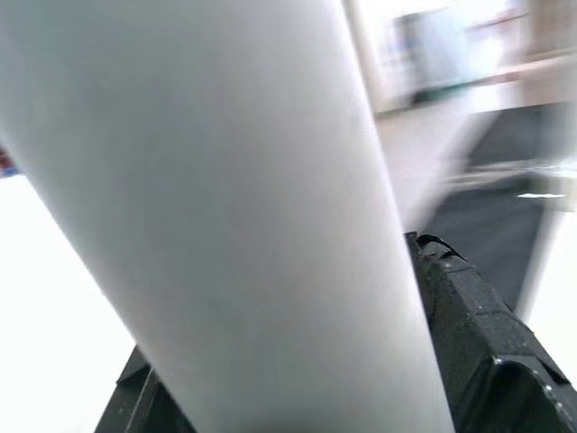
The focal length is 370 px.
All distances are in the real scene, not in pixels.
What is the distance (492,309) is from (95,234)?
2.55 inches

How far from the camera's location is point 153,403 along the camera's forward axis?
60 millimetres

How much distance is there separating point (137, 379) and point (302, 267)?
0.038 m

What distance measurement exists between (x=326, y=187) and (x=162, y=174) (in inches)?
0.88

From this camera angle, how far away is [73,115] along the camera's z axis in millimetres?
46

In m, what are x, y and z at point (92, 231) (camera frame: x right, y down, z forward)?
(-0.029, 0.003, 0.053)

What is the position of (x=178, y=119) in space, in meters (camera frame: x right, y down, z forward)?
(-0.014, -0.011, 0.046)

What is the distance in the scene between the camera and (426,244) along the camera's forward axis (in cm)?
8.4

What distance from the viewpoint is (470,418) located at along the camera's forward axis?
0.059 meters

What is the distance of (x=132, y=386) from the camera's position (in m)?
0.064

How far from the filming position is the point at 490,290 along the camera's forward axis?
0.219 feet

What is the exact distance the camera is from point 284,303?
55mm

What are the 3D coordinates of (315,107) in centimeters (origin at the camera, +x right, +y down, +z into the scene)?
(0.3, -1.4, 5.0)

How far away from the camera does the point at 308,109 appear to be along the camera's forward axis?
5.0 centimetres

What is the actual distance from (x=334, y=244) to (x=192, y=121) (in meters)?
0.026

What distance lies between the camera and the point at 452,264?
0.241ft

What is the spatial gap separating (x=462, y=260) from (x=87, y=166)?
0.069m
